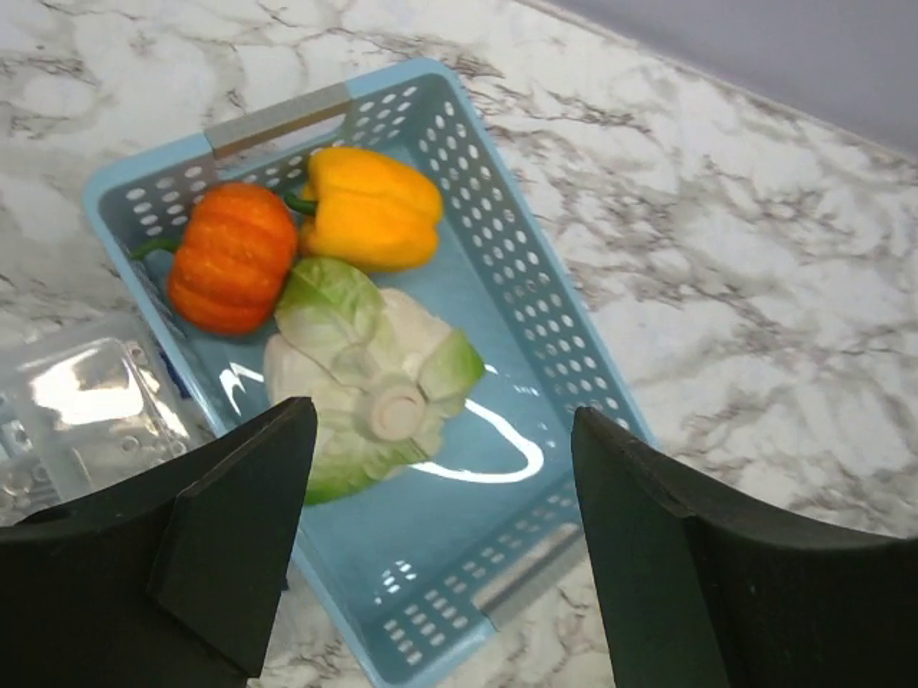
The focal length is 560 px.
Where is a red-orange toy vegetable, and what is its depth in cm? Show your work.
Position in the image: (237, 247)
Edge pixels: (175, 307), (288, 214)
Size in the image = sqrt((288 - 175)^2 + (307 - 214)^2) = 146 px
Actual size: about 7.5 cm
Distance from the camera = focal length * actual size / size in the image = 560 * 7.5 / 146 = 28.8 cm
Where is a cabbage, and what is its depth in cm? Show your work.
Position in the image: (383, 369)
Edge pixels: (266, 346), (439, 446)
Size in the image = sqrt((439 - 266)^2 + (446 - 346)^2) = 200 px
Actual size: about 10.9 cm
Distance from the camera = focal length * actual size / size in the image = 560 * 10.9 / 200 = 30.5 cm
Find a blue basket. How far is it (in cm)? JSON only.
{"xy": [422, 562], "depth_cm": 36.7}
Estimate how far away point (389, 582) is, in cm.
35.7
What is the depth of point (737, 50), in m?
0.507
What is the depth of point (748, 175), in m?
0.525
